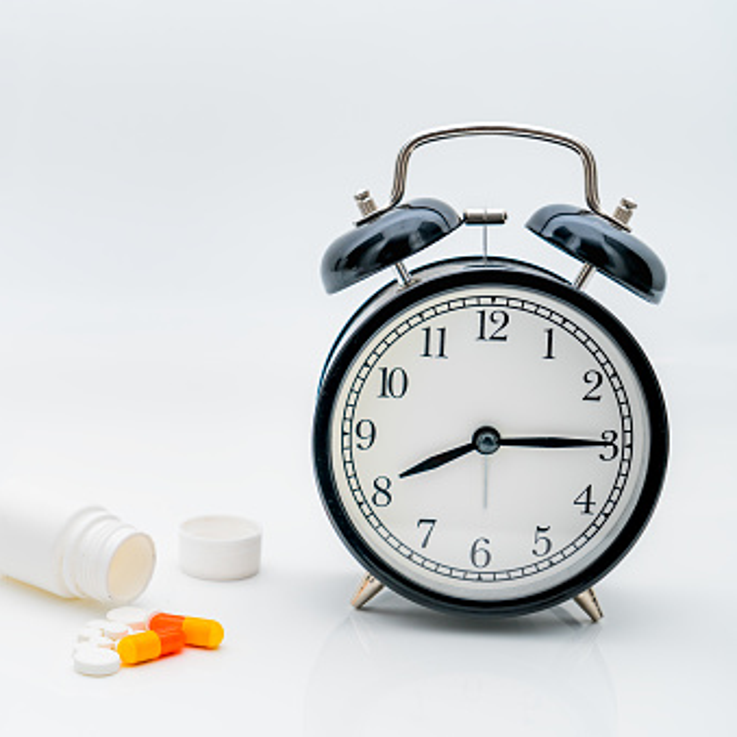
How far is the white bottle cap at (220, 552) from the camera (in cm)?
79.6
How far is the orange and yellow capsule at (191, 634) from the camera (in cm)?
75.0
